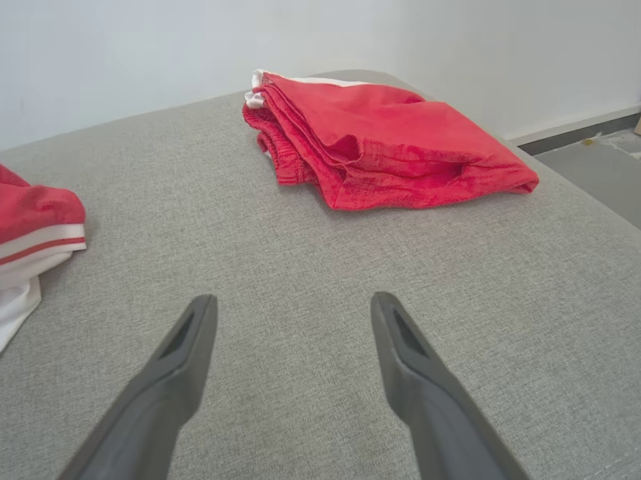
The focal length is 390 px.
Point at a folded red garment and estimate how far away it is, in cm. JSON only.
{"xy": [386, 147], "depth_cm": 24.0}
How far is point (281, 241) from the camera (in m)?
0.247
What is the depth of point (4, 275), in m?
0.205
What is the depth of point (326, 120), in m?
0.259
